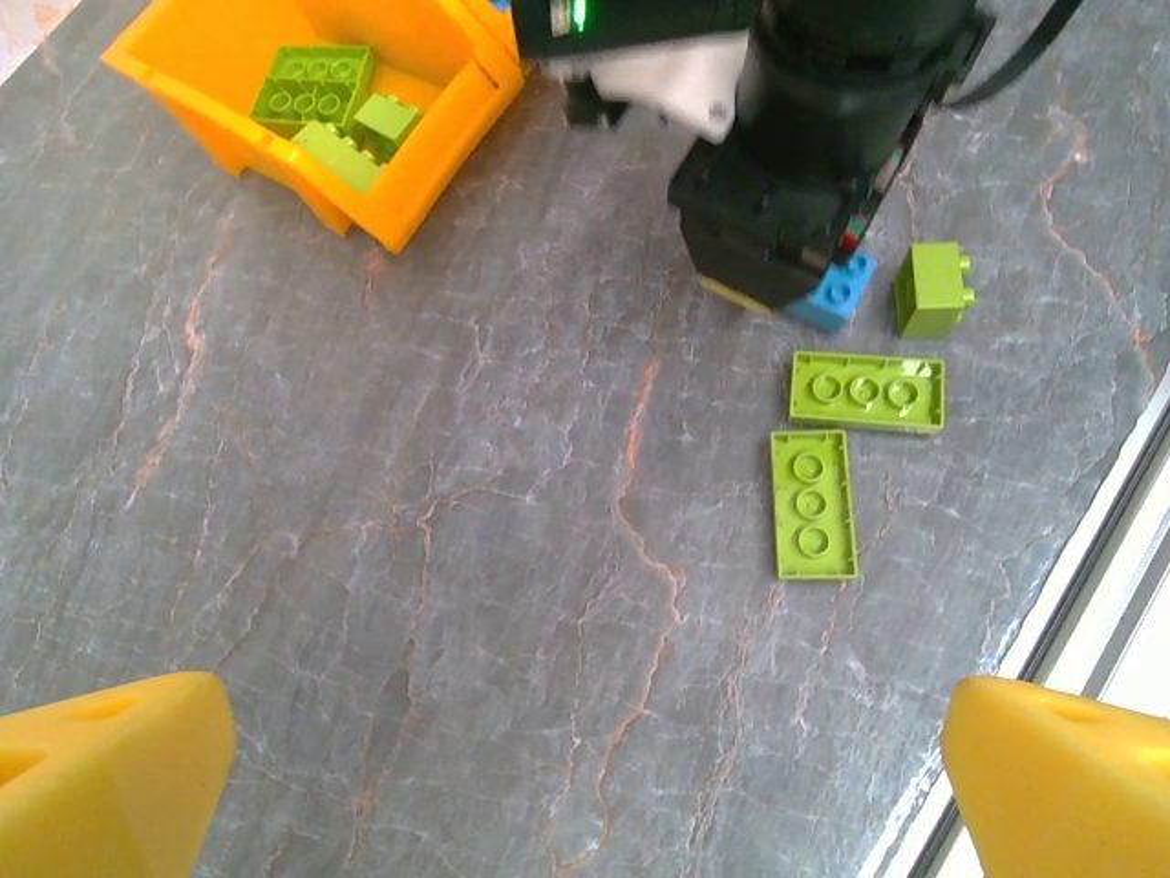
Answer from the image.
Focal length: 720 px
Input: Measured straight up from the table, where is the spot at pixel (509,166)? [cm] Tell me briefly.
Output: The spot at pixel (509,166) is 0.0cm above the table.
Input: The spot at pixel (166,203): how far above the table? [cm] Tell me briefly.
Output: Relative to the table, the height of the spot at pixel (166,203) is 0.0cm.
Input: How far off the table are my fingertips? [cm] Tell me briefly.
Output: The fingertips are 22.6cm off the table.
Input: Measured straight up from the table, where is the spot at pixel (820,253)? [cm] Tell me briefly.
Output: The spot at pixel (820,253) is 10.2cm above the table.
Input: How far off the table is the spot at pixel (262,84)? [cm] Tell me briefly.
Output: Measured up from the table, the spot at pixel (262,84) is at 2.6cm.
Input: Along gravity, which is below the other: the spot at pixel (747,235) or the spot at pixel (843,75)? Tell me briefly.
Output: The one that's lower is the spot at pixel (747,235).
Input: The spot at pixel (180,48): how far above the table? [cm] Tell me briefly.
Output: The spot at pixel (180,48) is 6.0cm above the table.
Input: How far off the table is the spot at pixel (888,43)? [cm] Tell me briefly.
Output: Relative to the table, the height of the spot at pixel (888,43) is 16.6cm.
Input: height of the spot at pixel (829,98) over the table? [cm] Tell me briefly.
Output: Relative to the table, the height of the spot at pixel (829,98) is 14.9cm.
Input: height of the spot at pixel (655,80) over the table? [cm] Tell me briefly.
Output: Relative to the table, the height of the spot at pixel (655,80) is 12.4cm.
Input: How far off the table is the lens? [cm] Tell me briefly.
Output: The camera is 32.4cm above the table.
